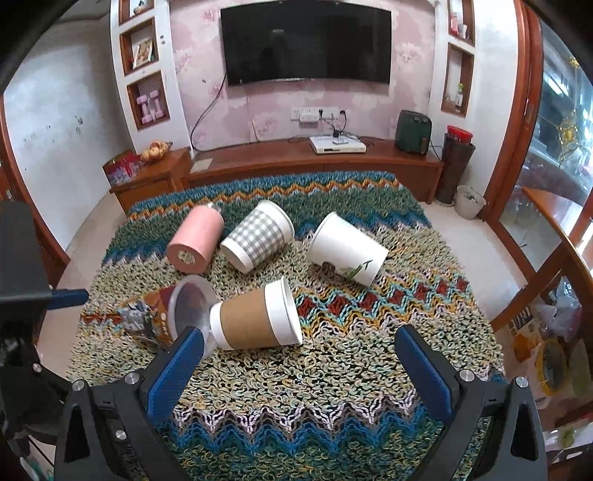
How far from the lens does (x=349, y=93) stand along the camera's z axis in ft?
4.045

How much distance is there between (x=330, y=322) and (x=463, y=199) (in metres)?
1.698

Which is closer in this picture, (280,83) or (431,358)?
(431,358)

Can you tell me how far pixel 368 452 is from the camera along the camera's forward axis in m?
0.159

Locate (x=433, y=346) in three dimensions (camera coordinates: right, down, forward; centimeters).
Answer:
(15.9, 10.1, 22.6)

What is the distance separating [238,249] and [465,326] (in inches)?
12.39

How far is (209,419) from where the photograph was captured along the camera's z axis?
0.185m

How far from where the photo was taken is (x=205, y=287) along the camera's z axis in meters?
0.255

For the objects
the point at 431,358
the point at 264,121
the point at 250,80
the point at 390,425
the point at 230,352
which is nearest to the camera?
the point at 431,358

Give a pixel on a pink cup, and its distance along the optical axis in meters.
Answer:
(195, 239), 0.283 meters

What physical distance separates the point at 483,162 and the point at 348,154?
1.167 meters

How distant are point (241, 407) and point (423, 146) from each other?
5.506 ft

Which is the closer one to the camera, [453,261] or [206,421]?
[206,421]

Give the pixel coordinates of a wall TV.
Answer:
(310, 44)

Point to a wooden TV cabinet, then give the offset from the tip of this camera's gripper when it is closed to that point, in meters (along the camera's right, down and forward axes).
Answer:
(315, 167), offset (0.088, -0.578, 1.106)

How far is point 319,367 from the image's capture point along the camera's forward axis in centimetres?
22.5

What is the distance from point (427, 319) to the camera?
0.252 metres

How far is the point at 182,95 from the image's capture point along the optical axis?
1091 millimetres

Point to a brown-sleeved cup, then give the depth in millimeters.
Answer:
(256,318), 204 millimeters

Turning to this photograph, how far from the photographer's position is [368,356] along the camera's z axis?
0.227 meters

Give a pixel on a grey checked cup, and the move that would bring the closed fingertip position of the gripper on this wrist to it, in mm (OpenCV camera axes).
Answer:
[259,237], offset (-52, -67, 155)

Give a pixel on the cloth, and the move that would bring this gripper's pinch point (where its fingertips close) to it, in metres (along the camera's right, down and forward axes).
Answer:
(297,407), offset (-0.004, 0.111, 0.068)

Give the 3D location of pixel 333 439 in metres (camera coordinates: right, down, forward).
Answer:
(0.033, 0.175, 0.173)
